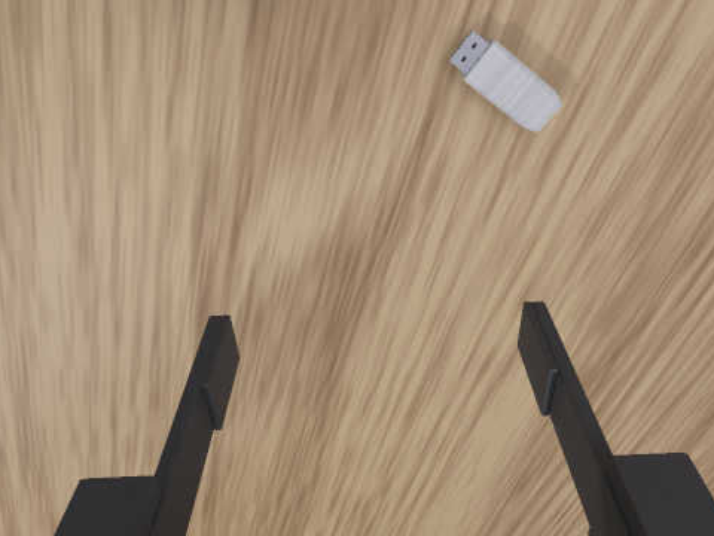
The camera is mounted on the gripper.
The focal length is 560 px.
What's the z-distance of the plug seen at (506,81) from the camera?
22.2 centimetres
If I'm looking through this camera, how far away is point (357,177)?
25.5 centimetres
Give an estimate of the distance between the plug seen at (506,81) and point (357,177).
7.6 centimetres
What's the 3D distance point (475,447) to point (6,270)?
28.7 centimetres
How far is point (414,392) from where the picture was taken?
33.2 centimetres
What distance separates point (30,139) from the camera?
24.7 centimetres
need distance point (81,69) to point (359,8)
11.5 centimetres
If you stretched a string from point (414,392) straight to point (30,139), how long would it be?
23.5 centimetres
